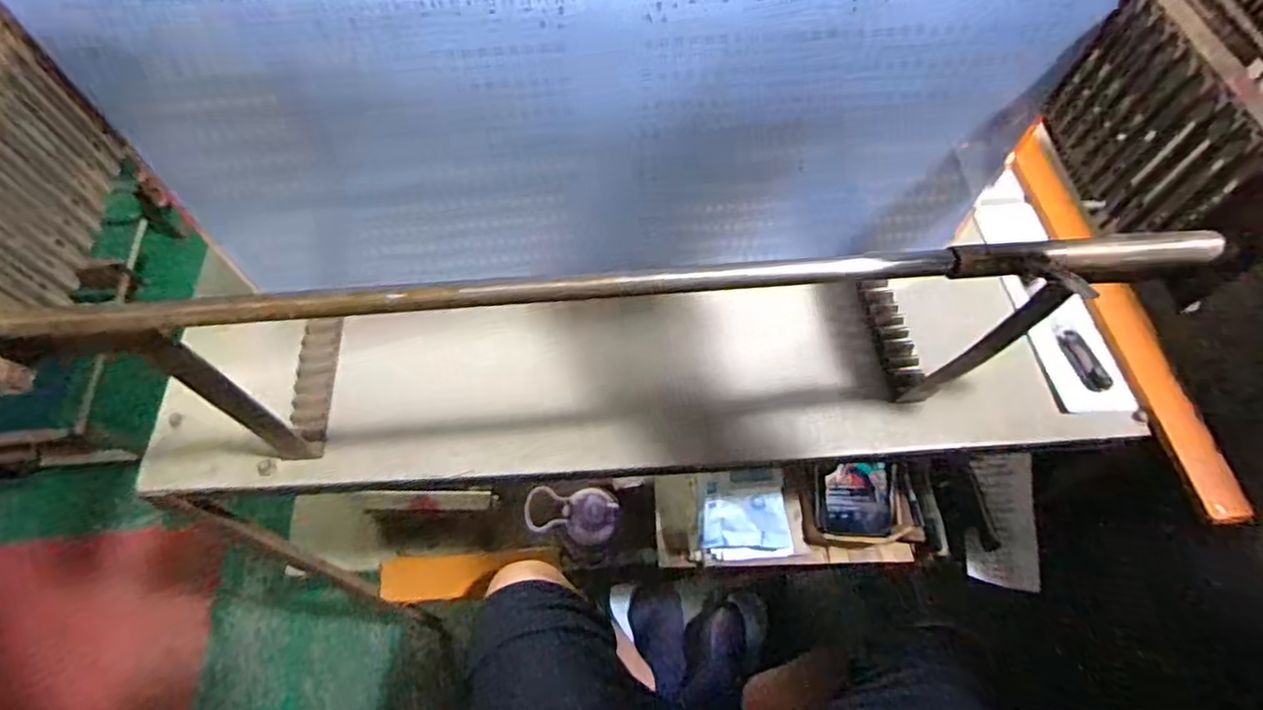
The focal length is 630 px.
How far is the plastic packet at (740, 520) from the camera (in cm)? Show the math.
Edge pixels: (698, 517), (789, 517)
Physical span ≈ 9.3 cm
Apparent span = 789 - 698 = 91 px
Distance from the camera = focal length · physical span / apparent span = 630 · 9.3 / 91 = 64.4 cm
